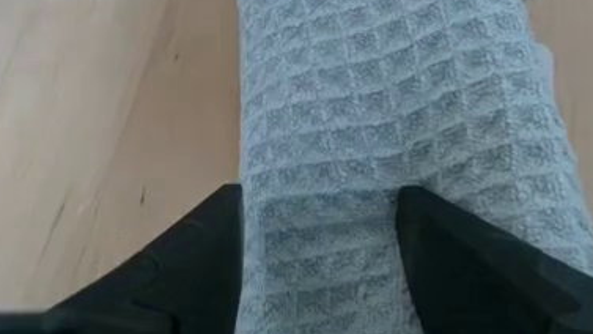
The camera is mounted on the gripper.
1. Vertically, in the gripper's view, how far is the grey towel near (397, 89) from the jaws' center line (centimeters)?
2.4 cm up
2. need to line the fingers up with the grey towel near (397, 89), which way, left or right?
right
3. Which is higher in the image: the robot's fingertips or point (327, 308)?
the robot's fingertips
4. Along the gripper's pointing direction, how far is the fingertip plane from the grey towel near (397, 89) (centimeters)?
1.8 cm
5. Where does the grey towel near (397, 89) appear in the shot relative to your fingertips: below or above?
above
